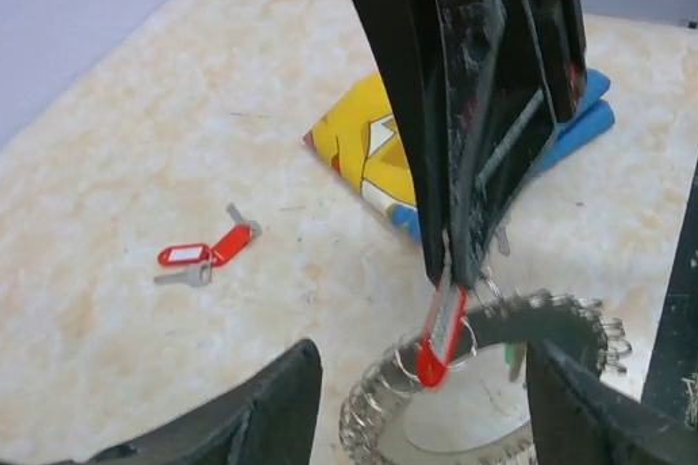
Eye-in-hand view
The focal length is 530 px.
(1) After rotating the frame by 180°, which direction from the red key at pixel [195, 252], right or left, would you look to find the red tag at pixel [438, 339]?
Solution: left
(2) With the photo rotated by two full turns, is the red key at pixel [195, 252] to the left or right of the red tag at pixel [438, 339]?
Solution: left
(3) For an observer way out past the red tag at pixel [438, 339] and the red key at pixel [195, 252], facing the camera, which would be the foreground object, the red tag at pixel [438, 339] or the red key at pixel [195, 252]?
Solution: the red key
